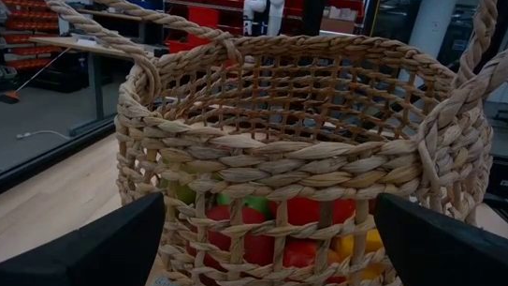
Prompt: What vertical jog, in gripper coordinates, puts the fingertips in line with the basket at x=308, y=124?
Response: Shift 4.1 cm down.

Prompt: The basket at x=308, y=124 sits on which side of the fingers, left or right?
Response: For the basket at x=308, y=124, it's right.

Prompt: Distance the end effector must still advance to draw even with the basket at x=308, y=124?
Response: 29.0 cm more.

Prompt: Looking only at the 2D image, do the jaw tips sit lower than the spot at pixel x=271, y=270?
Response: No.

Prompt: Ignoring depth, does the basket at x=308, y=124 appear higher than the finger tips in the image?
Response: Yes.

